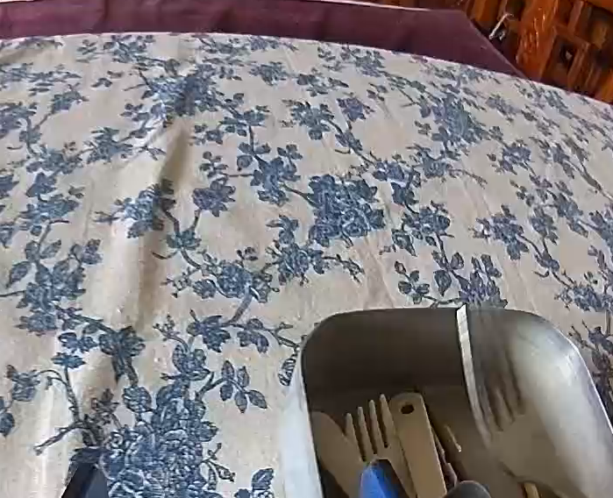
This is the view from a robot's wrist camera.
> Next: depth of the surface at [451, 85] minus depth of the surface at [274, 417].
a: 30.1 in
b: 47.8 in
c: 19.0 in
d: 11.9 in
d: 11.9 in
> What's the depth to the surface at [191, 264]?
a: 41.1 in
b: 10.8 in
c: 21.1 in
b: 10.8 in
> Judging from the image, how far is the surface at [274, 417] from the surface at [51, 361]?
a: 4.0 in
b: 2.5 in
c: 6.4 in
a: 4.0 in
